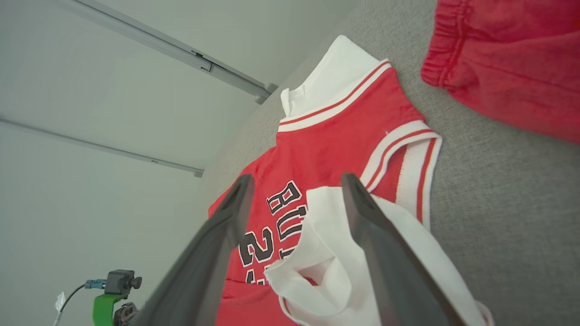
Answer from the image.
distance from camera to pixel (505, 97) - 9 cm
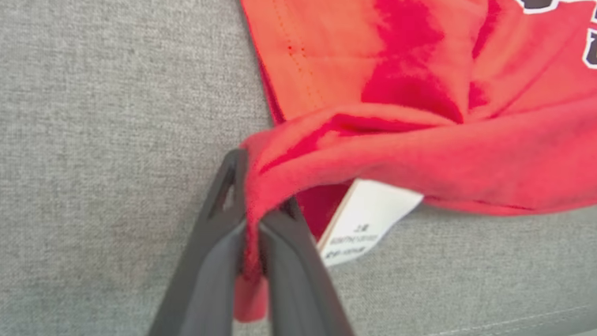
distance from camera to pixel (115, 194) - 11 cm
